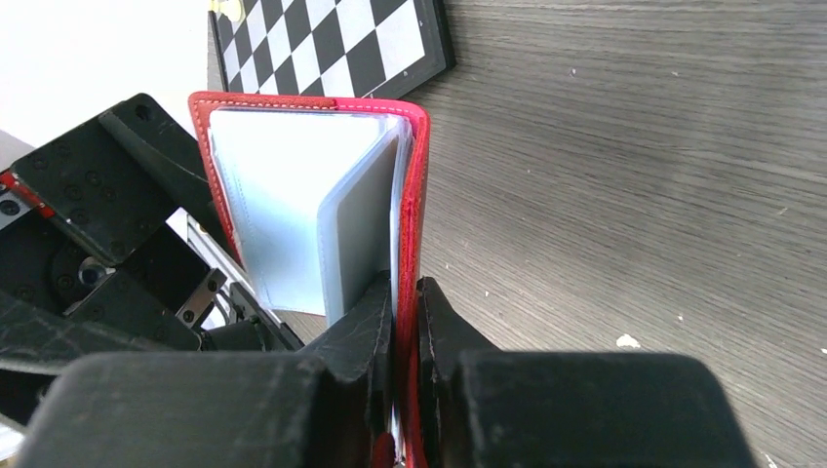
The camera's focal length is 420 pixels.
Should the TCP slide left or right to align with the chessboard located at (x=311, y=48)?
Answer:
left
The chessboard: still ahead of the fingertips after they advance 560 mm in the direction they face? Reply YES or NO.
Answer:
NO
